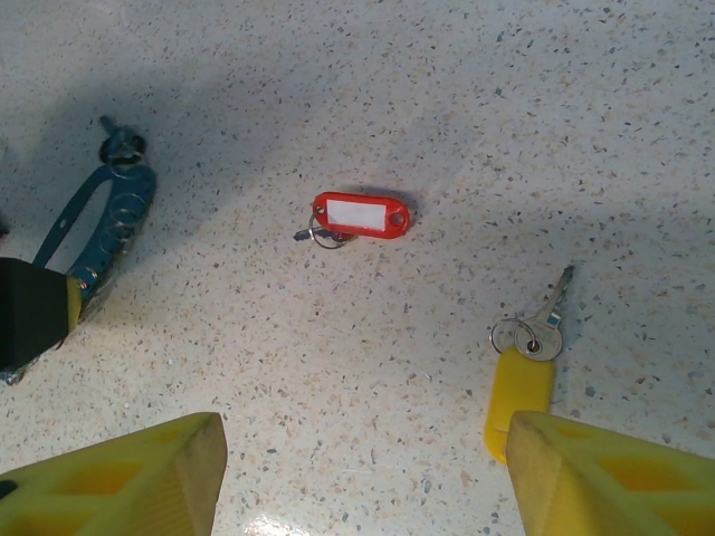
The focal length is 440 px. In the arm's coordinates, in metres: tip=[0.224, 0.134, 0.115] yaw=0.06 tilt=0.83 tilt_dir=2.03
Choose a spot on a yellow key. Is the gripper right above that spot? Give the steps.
Yellow key: at (523, 380)
Where the gripper would land: (462, 419)
Offset right in the picture: about 0.026 m
Offset up in the picture: about 0.015 m
Picture right, in the arm's axes = (cos(yaw), sin(yaw)) = (cos(0.06), sin(0.06)) = (0.998, 0.060)
Picture up, in the arm's axes = (-sin(yaw), cos(yaw)) = (-0.060, 0.998)
Move = offset right * picture right + offset up * picture up = 0.026 * (0.998, 0.060) + 0.015 * (-0.060, 0.998) = (0.025, 0.017) m
Target = tip + move = (0.224, 0.134) + (0.025, 0.017) = (0.249, 0.151) m
Length of the move = sqrt(0.025^2 + 0.017^2) = 0.030 m
Lined up (within 0.02 m)? 0.030 >= 0.02, so no
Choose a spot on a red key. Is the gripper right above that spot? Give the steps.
Red key: at (360, 218)
Where the gripper would land: (462, 419)
Offset right in the picture: about -0.040 m
Offset up in the picture: about 0.095 m
Picture right, in the arm's axes = (cos(yaw), sin(yaw)) = (cos(0.06), sin(0.06)) = (0.998, 0.060)
Picture up, in the arm's axes = (-sin(yaw), cos(yaw)) = (-0.060, 0.998)
Move = offset right * picture right + offset up * picture up = -0.040 * (0.998, 0.060) + 0.095 * (-0.060, 0.998) = (-0.046, 0.092) m
Target = tip + move = (0.224, 0.134) + (-0.046, 0.092) = (0.178, 0.226) m
Length of the move = sqrt((-0.046)^2 + 0.092^2) = 0.103 m
Lined up (within 0.02 m)? 0.103 >= 0.02, so no
